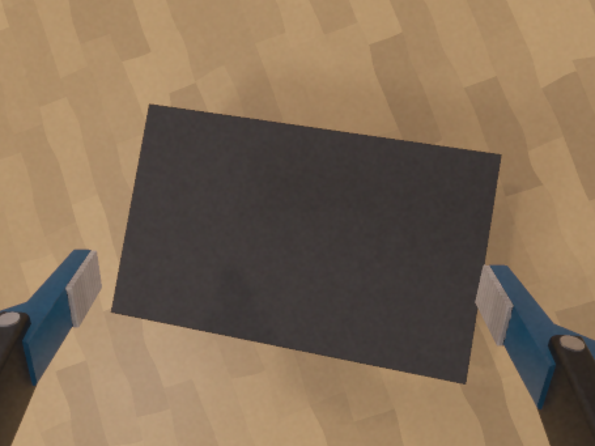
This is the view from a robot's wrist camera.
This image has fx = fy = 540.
The nearer to the camera, of the box @ column 309, row 240 and pixel column 195, row 56, is the box @ column 309, row 240.
Comparing pixel column 281, row 330 with pixel column 530, row 17, the nearer to the camera is pixel column 281, row 330.
The actual distance between pixel column 281, row 330 and pixel column 145, row 389 is close to 13 cm.
The distance from the camera to pixel column 81, row 76 is 31 cm.
Going straight from pixel column 530, row 17 to the box @ column 309, row 240 covers 18 cm.
The camera's distance to pixel column 484, row 137 comes out to 29 cm.
